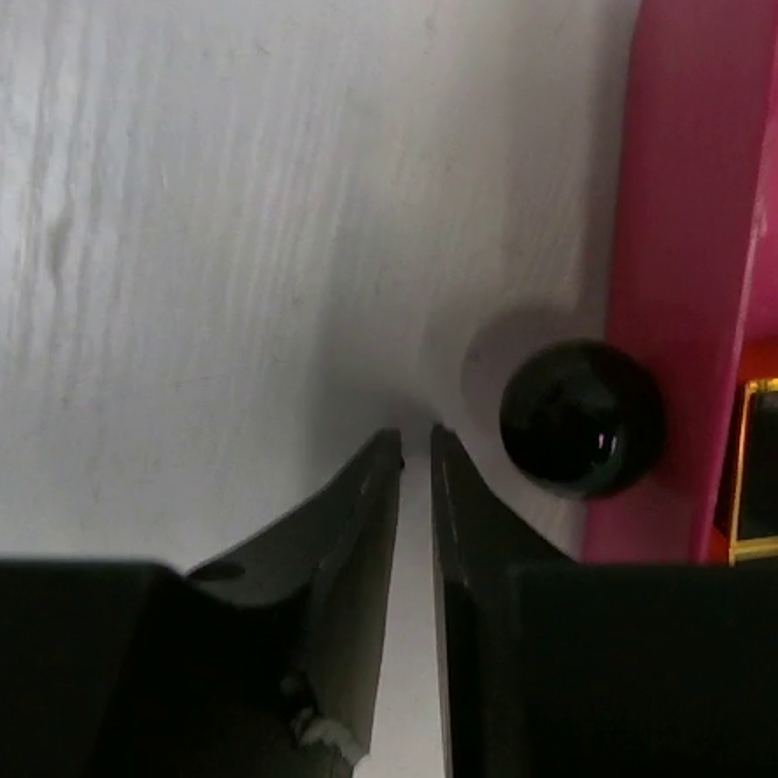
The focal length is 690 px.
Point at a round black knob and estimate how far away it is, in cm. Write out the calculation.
Pixel: (584, 431)
Edge pixels: (500, 418), (663, 418)
Size in pixels = 663 - 500 = 163 px
Actual size ≈ 2.9 cm
Distance from the camera = focal length * actual size / size in pixels = 690 * 2.9 / 163 = 12.3 cm
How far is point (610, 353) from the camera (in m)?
0.123
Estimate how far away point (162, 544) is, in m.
0.146
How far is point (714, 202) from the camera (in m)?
0.105
